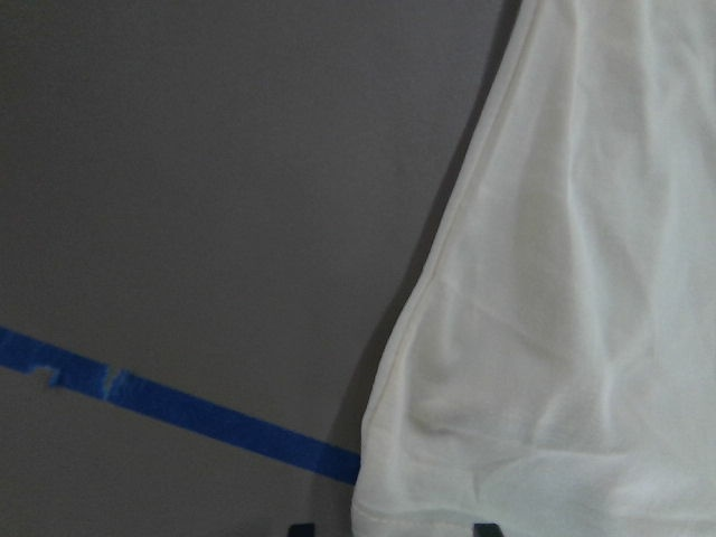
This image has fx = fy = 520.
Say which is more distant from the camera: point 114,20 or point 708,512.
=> Looks like point 708,512.
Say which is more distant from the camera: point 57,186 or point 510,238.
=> Looks like point 510,238.
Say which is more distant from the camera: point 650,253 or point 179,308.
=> Looks like point 650,253.
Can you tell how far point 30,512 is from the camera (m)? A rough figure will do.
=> Approximately 0.15 meters.
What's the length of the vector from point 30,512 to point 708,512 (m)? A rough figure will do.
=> That's roughly 0.24 meters.
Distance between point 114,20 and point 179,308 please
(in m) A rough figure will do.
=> Best guess: 0.08 meters.
